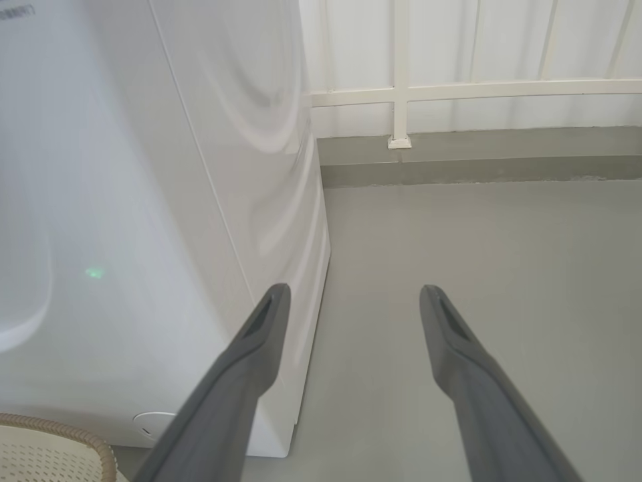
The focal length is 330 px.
(1) i need the depth for the washing machine at (119,201)
Measure in metres. Answer in JSON.
Solution: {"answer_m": 0.174}
(2) How long would a straight line from the railing at (519,86) to point (332,25) be? Measure in metres. Answer in JSON.
Solution: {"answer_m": 0.507}
(3) Do you think point (358,120) or point (332,25) is closer to the camera? Answer in JSON.
Solution: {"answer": "point (332,25)"}
(4) Give the 3D distance separating the washing machine at (119,201) and point (12,108). Measure in metres. Answer in JSON.
Solution: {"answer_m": 0.058}
(5) What distance is the railing at (519,86) from the camera at? Measure in metres. Answer in JSON.
Solution: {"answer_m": 0.812}
